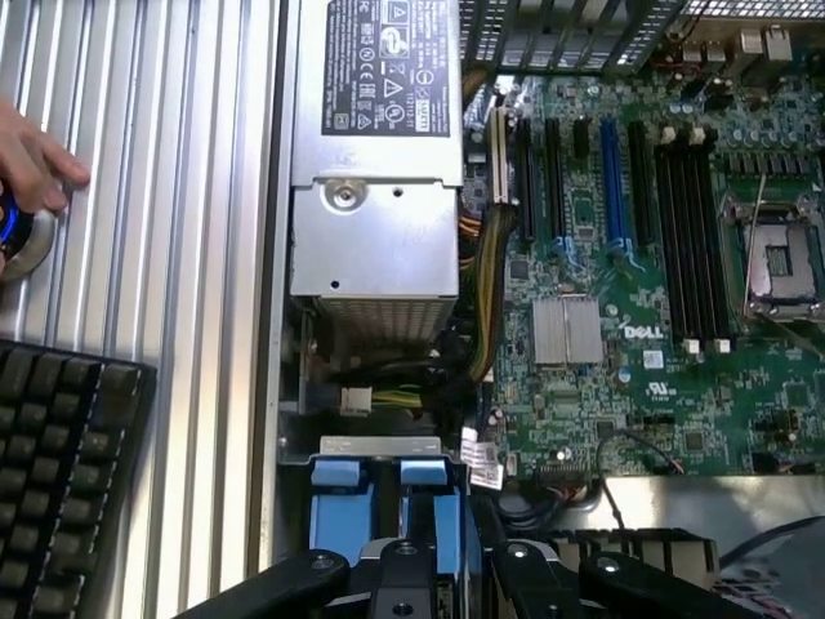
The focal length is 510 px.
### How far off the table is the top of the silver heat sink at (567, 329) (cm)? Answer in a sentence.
Its top is 3.0 centimetres up.

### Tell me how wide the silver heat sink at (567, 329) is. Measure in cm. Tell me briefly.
4.3 centimetres wide.

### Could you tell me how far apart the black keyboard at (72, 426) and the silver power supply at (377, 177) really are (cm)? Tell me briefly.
Looks like 25.1 centimetres.

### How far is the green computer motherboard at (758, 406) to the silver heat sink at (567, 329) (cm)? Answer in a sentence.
I'd say 13.6 centimetres.

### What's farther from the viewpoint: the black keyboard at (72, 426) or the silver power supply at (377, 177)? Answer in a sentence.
The black keyboard is more distant.

